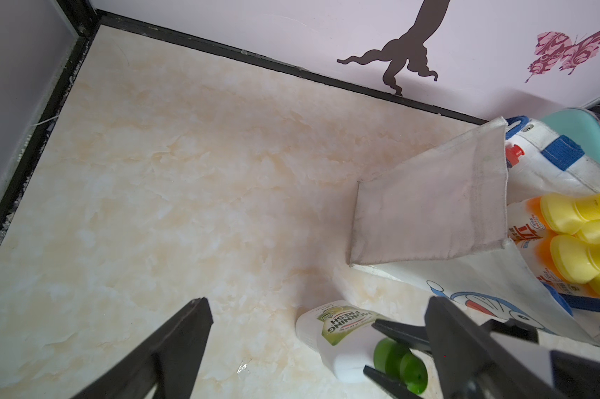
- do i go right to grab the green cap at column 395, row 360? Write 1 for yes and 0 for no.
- 1
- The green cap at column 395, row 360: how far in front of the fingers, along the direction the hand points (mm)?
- 47 millimetres forward.
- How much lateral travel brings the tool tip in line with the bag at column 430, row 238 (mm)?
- 127 millimetres right.
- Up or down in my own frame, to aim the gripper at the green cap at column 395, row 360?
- Down.
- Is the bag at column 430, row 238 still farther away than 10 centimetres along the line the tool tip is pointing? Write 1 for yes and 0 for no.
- 1
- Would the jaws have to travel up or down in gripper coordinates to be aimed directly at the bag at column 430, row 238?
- Down.
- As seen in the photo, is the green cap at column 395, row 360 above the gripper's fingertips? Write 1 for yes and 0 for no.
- 0.
